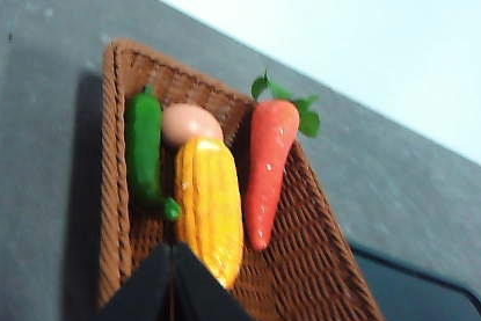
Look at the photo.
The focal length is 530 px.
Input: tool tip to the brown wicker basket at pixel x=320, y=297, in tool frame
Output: About 0.10m to the right, 0.16m down and 0.20m forward.
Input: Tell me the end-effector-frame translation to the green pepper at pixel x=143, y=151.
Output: The hand-frame displacement from the fingertips to the green pepper at pixel x=143, y=151 is 0.02m to the left, 0.08m down and 0.25m forward.
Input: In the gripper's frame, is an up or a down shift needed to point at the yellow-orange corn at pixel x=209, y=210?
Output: In gripper coordinates, pointing straight at the yellow-orange corn at pixel x=209, y=210 requires the gripper to move down.
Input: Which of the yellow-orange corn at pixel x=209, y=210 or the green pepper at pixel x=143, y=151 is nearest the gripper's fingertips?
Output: The nearer one: the yellow-orange corn.
